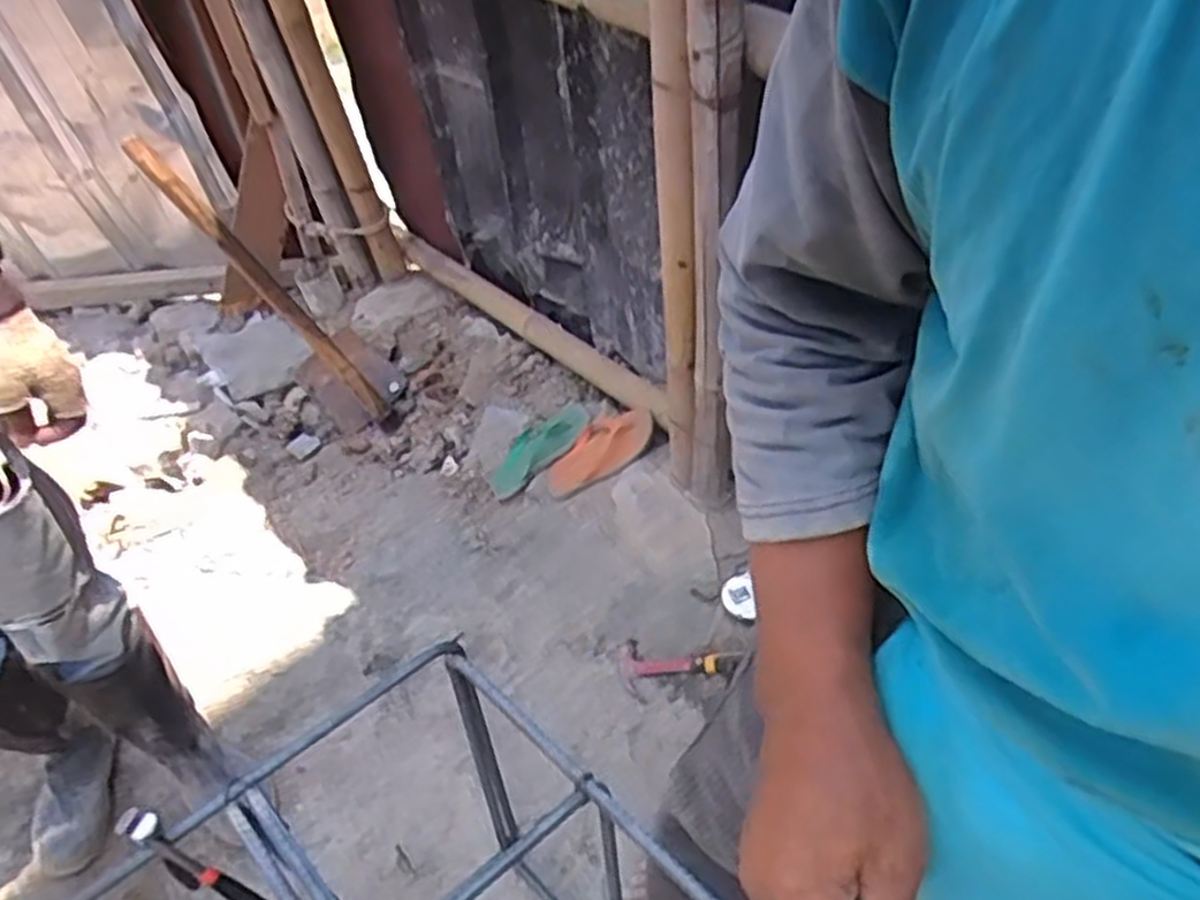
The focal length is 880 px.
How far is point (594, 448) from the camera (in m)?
1.53
